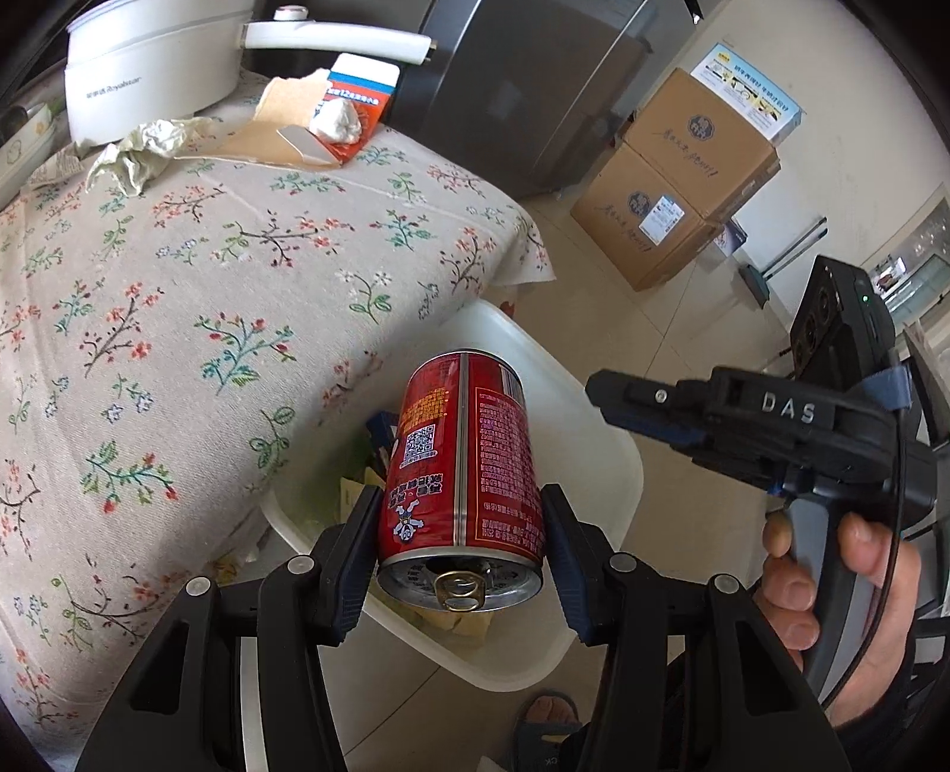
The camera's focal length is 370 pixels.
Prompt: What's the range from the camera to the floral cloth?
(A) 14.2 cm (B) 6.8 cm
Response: A

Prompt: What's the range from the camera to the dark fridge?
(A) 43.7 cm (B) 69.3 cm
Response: A

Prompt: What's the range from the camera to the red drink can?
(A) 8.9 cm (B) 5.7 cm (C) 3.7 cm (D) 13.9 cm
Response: A

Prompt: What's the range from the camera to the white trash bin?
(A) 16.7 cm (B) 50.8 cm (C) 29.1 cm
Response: C

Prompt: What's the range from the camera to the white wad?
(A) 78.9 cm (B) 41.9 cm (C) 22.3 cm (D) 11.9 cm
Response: C

